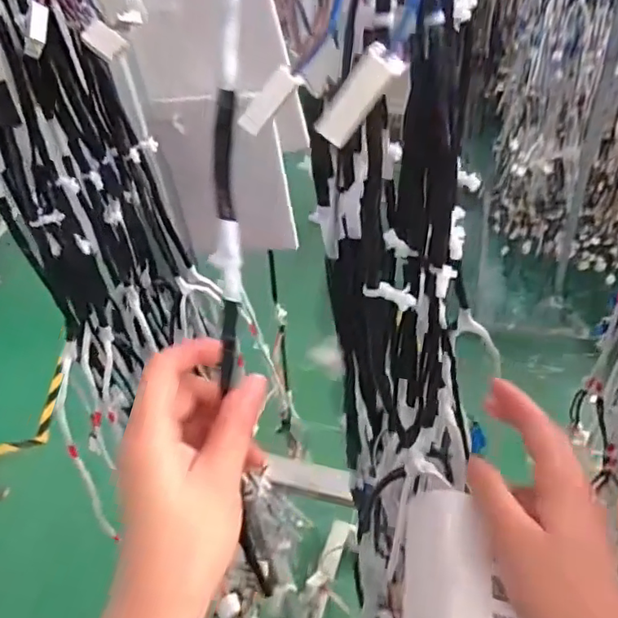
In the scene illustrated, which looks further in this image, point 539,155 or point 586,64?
point 539,155

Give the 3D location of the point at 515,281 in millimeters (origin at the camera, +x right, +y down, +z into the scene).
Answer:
(842, -111, 2253)

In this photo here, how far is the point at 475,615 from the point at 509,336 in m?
1.843

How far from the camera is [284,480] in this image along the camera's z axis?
108.2 cm

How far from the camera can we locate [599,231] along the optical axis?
1.815 meters

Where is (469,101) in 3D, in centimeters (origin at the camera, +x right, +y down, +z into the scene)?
(76.5, -99.0, 263.8)

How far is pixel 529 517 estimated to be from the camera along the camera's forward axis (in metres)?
0.301

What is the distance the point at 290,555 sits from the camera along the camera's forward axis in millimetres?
1087

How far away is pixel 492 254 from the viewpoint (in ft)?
7.562

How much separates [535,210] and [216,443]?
1.835 meters

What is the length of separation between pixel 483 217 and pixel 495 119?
51.3 cm

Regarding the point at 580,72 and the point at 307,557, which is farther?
the point at 580,72

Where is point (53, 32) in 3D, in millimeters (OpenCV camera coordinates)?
(-214, -232, 464)

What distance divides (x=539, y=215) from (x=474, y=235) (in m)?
0.615

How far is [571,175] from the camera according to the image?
5.524 feet

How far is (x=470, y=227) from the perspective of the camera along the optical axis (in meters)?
2.437

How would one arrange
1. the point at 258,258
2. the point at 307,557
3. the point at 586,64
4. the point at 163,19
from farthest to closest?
the point at 586,64, the point at 307,557, the point at 258,258, the point at 163,19

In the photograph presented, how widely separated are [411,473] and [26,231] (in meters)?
0.391

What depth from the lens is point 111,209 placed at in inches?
21.59

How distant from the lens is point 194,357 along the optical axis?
0.310 m

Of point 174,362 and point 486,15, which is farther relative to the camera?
point 486,15

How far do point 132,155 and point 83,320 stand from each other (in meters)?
0.171

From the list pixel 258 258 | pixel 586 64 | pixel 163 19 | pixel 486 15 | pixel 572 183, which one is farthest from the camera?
pixel 486 15
